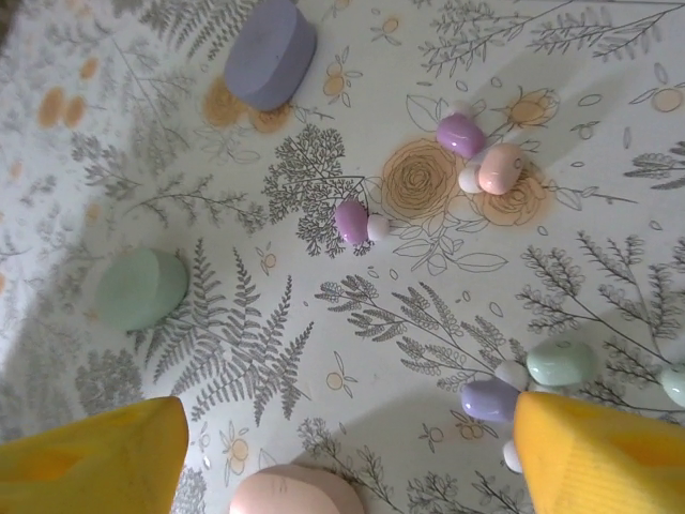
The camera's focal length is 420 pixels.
**Question:** Scanning this photo from top to bottom, which of the lilac bud at pixel (490, 399) or the scattered earbuds at pixel (351, 221) do you reach last?
a: the scattered earbuds b: the lilac bud
**Answer:** b

**Question:** Suppose the purple bud at pixel (460, 135) gets carried past the scattered earbuds at pixel (351, 221) to its far side. Would it go right or left across the image?
a: right b: left
**Answer:** b

**Question:** If a vertical line is drawn on the image halfway between the purple bud at pixel (460, 135) and the scattered earbuds at pixel (351, 221), is the scattered earbuds at pixel (351, 221) to its right or left?
a: right b: left
**Answer:** b

**Question:** Compared with the lilac bud at pixel (490, 399), does the scattered earbuds at pixel (351, 221) have more room between it and the photo's top edge?
a: yes b: no
**Answer:** b

